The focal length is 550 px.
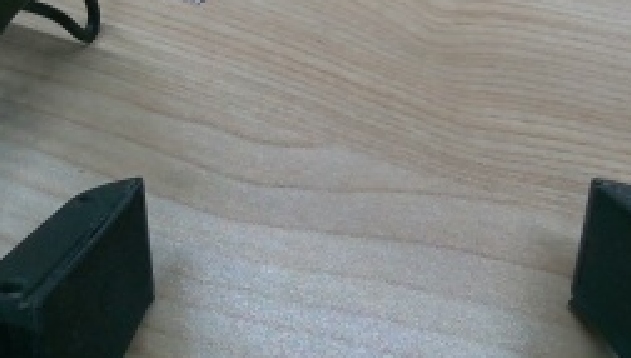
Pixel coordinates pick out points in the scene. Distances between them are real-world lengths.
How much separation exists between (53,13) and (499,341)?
0.116 meters

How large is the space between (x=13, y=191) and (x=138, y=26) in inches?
1.95

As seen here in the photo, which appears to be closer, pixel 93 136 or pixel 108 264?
pixel 108 264

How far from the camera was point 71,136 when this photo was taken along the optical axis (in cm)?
11.9

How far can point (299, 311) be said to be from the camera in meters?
0.101

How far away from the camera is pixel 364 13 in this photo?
136mm

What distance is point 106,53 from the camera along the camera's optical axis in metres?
0.130

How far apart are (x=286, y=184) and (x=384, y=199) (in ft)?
0.067

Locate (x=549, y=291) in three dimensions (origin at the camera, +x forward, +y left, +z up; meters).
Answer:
(0.103, -0.044, -0.021)

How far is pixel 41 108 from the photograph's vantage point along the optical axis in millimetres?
123

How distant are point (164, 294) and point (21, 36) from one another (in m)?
0.078

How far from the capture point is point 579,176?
11.4 centimetres

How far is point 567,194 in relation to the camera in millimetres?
113

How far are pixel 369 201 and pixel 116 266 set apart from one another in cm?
5.4

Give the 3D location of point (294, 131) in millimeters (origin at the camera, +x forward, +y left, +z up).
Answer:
(120, 5, 10)

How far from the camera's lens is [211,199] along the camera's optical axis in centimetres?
11.2

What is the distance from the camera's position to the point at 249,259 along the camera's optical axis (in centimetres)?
10.6

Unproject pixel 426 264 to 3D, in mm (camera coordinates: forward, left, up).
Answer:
(106, -22, -16)

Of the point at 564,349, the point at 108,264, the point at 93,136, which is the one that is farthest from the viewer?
the point at 93,136

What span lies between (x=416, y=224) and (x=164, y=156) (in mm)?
55

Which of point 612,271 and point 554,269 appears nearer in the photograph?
point 612,271

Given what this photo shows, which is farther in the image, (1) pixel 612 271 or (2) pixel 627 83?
(2) pixel 627 83

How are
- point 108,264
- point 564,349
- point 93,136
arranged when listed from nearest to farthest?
point 108,264, point 564,349, point 93,136
